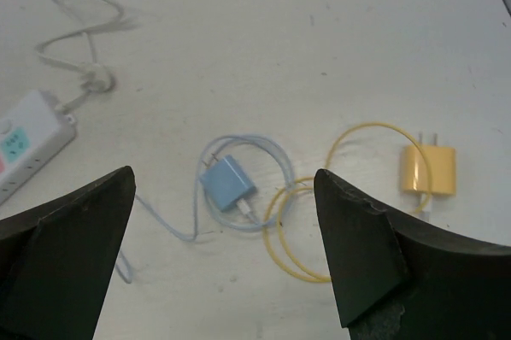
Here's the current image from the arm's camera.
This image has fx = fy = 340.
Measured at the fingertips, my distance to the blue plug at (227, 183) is 18.5 cm.
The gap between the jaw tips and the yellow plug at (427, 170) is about 22.9 cm.
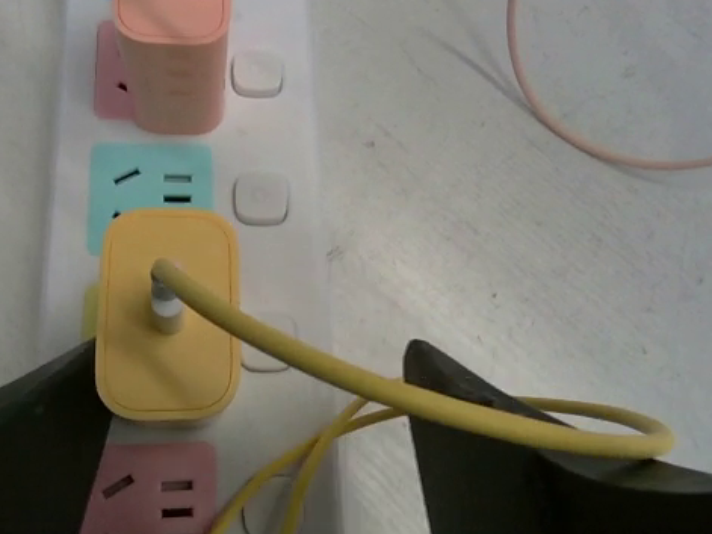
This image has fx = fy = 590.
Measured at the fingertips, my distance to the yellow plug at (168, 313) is 4.6 cm.
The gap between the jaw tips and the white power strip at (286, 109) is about 7.6 cm.
